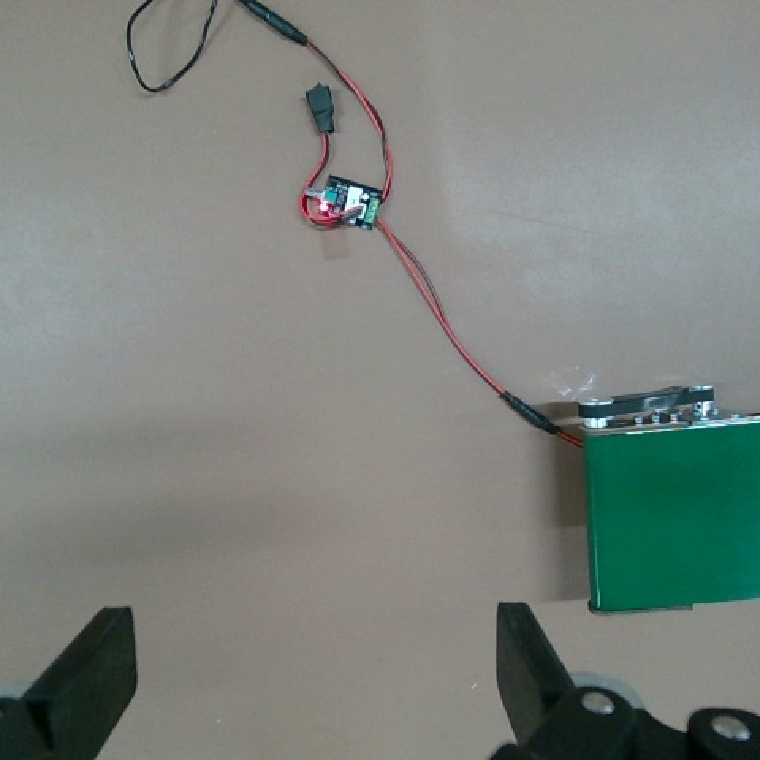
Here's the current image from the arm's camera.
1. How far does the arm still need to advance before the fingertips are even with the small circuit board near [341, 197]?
379 mm
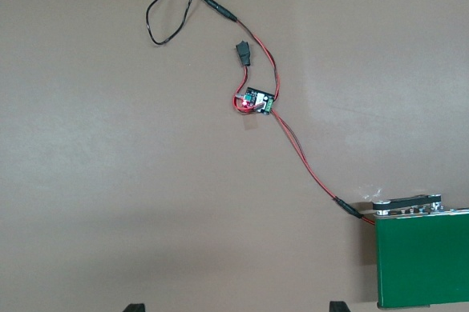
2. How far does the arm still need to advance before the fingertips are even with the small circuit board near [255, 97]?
380 mm
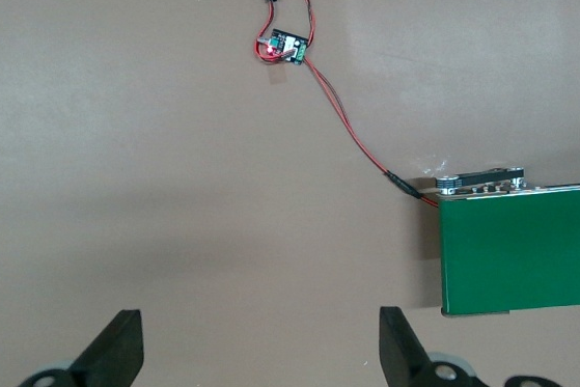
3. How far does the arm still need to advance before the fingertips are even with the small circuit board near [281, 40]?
381 mm
